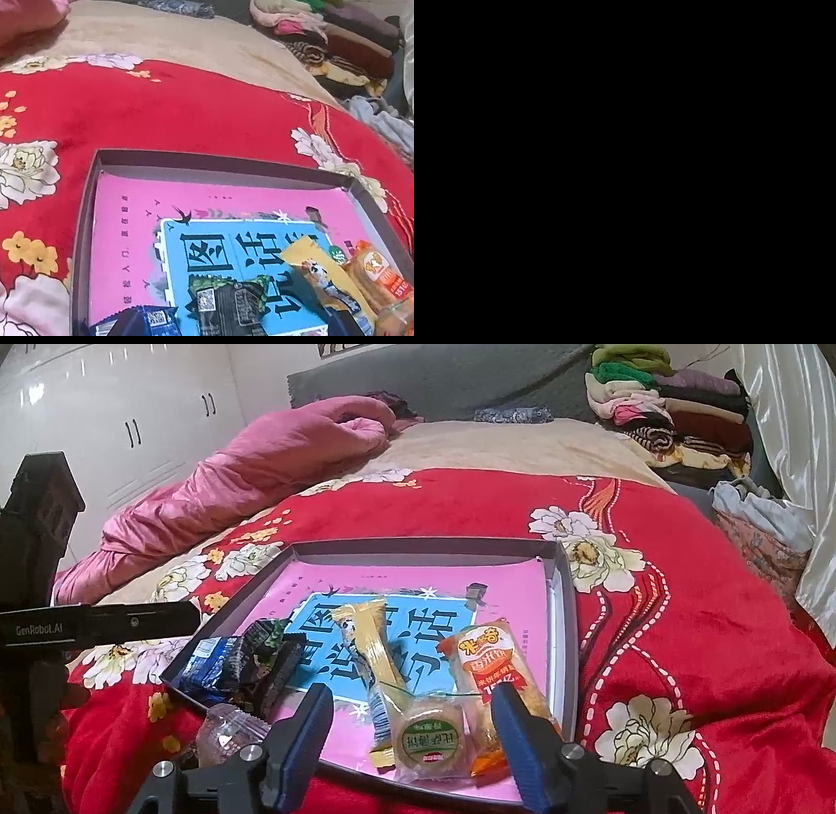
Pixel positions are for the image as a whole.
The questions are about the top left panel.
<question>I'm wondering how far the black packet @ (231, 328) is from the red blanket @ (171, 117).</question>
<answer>around 31.0 centimetres</answer>
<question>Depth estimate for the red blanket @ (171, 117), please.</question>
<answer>around 40.3 centimetres</answer>
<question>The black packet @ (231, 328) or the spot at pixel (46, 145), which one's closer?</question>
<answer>the black packet @ (231, 328)</answer>
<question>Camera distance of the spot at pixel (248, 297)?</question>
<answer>around 15.2 centimetres</answer>
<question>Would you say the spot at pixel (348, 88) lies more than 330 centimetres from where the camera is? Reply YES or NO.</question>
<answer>NO</answer>
